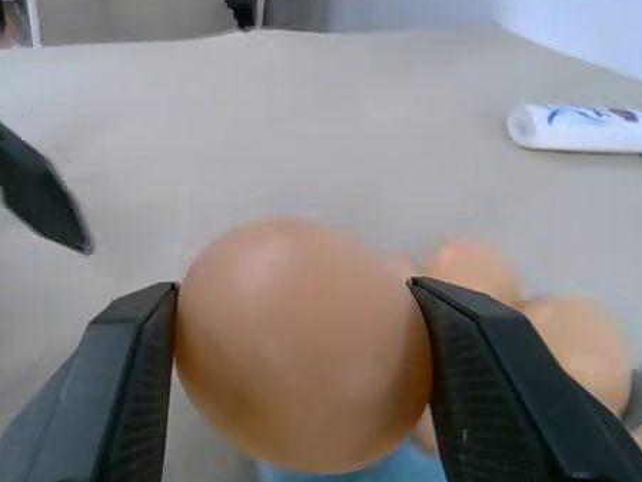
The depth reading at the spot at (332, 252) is 98 mm.
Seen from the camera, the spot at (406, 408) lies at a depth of 91 mm.
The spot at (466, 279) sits 254 mm from the camera.
